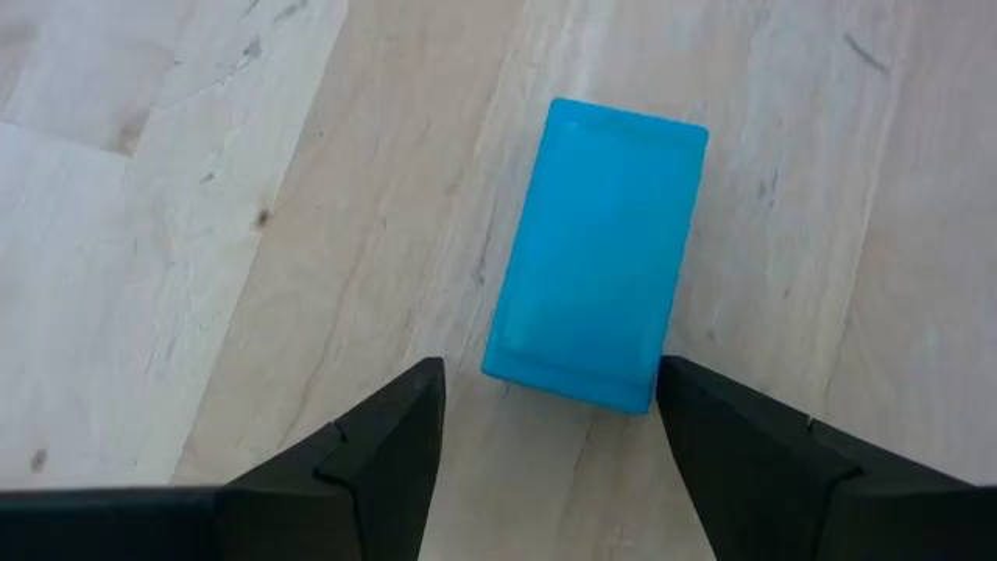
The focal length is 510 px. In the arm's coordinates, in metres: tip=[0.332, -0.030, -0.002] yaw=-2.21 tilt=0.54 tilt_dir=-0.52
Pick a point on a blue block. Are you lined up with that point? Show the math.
Blue block: pixel (580, 324)
Spot straight below the gripper: (549, 373)
Error right in the image ≈ 0.006 m
Error up in the image ≈ 0.010 m
Image right, in the arm's axes = (cos(yaw), sin(yaw)) = (cos(-2.21), sin(-2.21)) = (-0.597, -0.803)
Image up, in the arm's axes = (-sin(yaw), cos(yaw)) = (0.803, -0.597)
Move = error right × image right + error up × image up = 0.006 × (-0.597, -0.803) + 0.010 × (0.803, -0.597) = (0.004, -0.011) m
Target = tip + move = (0.332, -0.030) + (0.004, -0.011) = (0.336, -0.041) m
Distance to move = √(0.004² + (-0.011)²) = 0.012 m
Lined up (within 0.02 m)? 0.012 < 0.02, so yes
